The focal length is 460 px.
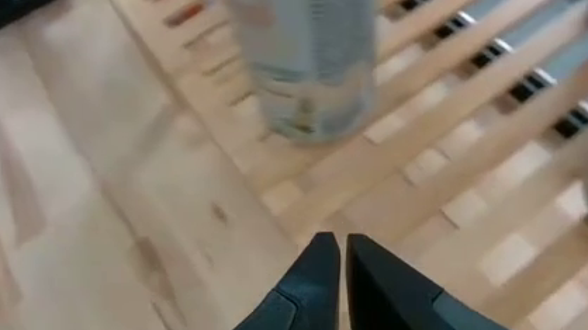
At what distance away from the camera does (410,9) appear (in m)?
0.259

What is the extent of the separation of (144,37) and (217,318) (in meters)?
0.212

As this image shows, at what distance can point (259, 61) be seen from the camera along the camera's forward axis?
0.569 feet

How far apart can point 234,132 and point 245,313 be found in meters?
0.179

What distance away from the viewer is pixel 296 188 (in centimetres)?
21.0

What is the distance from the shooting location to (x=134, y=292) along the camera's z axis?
1.216 ft

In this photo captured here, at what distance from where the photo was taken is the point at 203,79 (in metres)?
0.249

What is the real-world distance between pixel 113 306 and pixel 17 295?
0.087 metres

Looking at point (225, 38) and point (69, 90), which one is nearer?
point (225, 38)

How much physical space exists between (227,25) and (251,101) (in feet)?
0.191

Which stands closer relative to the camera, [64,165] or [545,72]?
[545,72]

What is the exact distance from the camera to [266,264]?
0.368 metres

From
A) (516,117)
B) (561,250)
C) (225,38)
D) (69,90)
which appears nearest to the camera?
(561,250)

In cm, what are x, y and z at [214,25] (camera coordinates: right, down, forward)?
(-4.6, -8.0, 26.7)

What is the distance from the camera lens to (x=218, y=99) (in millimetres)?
242

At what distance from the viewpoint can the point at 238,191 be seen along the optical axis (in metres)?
0.403

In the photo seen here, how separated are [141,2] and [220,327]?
23.7cm

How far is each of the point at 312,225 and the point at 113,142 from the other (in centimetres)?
30.9

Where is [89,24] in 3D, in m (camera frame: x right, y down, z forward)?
(-0.234, -0.160, 0.530)

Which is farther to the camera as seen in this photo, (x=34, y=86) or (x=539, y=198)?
(x=34, y=86)

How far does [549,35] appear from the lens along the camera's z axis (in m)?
0.232

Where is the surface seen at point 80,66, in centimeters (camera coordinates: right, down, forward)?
(-23.0, -10.6, 50.0)

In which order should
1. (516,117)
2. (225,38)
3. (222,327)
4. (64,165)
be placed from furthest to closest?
(64,165) → (222,327) → (225,38) → (516,117)
